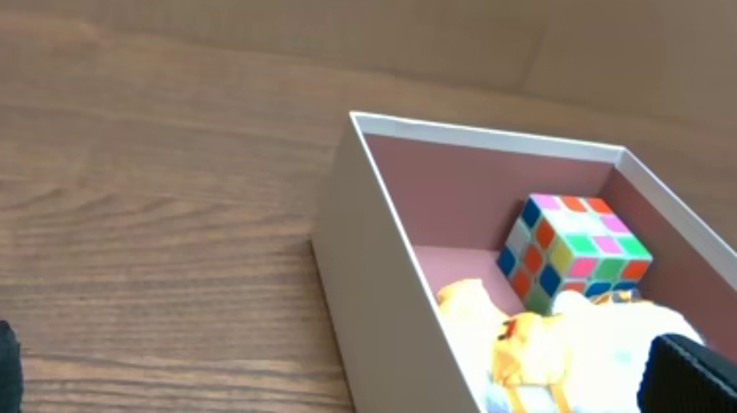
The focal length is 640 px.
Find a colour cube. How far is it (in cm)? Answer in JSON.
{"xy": [574, 250], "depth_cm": 35.6}
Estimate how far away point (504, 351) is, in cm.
28.9
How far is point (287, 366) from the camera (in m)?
0.31
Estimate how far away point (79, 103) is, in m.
0.46
